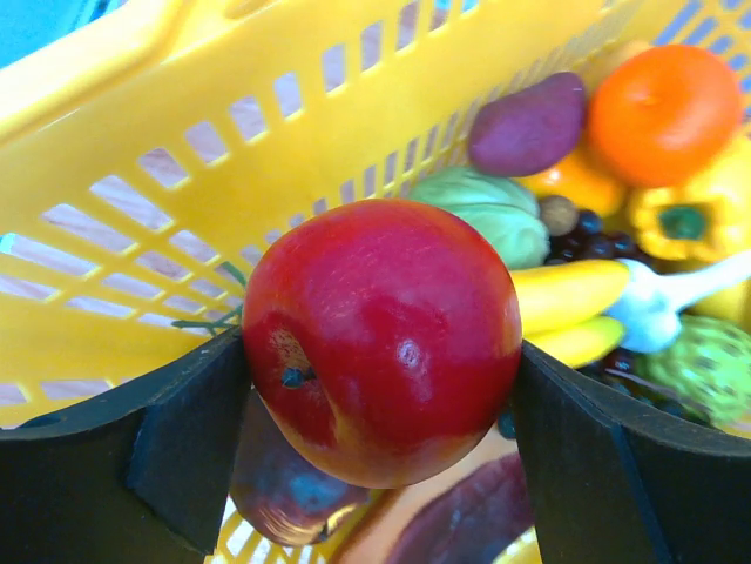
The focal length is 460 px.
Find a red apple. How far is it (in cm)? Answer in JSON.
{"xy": [381, 340], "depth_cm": 10.0}
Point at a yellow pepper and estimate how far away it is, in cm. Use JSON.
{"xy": [687, 217], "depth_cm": 28.6}
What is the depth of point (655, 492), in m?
0.067
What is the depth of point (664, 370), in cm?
29.2
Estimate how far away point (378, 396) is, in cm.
10.0
